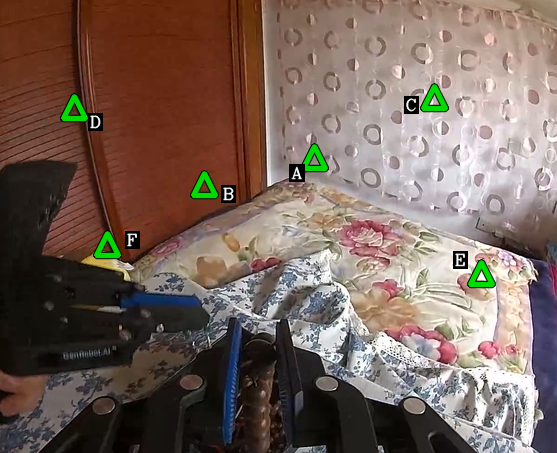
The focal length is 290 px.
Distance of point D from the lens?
664mm
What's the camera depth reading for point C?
1514mm
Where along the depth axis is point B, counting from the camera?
1213mm
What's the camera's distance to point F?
895mm
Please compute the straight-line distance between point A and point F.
1697mm
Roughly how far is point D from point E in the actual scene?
1535mm
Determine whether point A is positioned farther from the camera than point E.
yes
